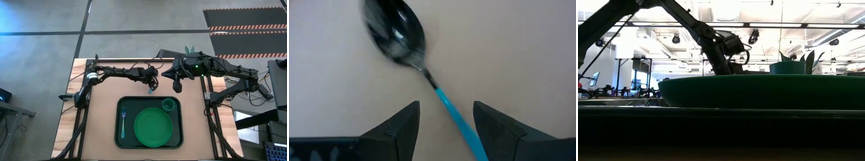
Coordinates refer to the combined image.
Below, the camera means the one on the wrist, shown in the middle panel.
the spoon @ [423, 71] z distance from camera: 132 mm.
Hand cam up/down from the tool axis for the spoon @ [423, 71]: Up.
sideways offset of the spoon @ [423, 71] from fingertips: 20 mm left.
